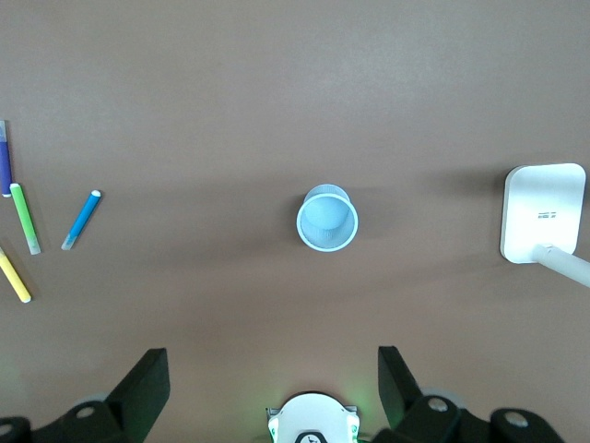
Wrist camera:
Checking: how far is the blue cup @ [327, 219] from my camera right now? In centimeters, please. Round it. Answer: 62
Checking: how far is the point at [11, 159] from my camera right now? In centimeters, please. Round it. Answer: 62
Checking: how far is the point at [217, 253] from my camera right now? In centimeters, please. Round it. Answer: 65
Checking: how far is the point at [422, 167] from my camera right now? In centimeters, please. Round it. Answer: 59
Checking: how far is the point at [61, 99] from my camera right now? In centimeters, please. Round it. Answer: 59
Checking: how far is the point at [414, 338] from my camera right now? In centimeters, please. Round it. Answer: 68
